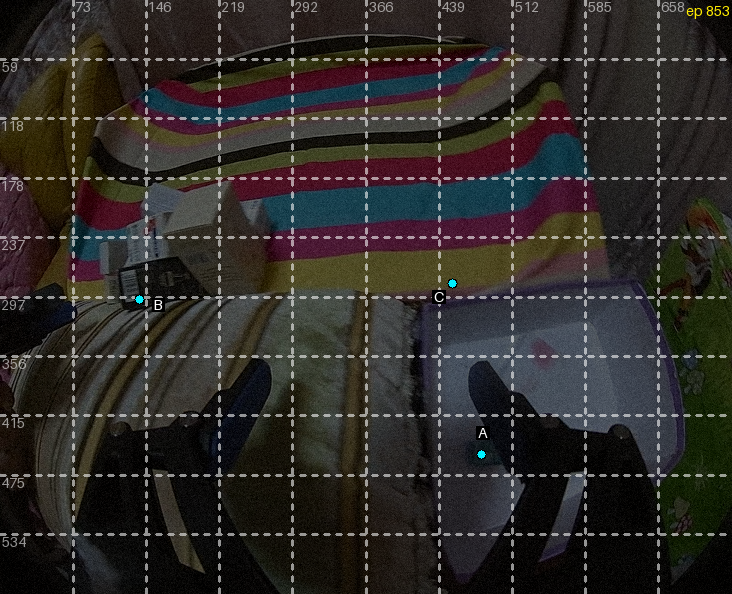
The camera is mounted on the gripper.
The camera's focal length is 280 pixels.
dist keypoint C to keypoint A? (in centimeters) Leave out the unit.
17.6

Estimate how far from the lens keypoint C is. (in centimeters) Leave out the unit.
24.2

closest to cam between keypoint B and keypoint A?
keypoint B

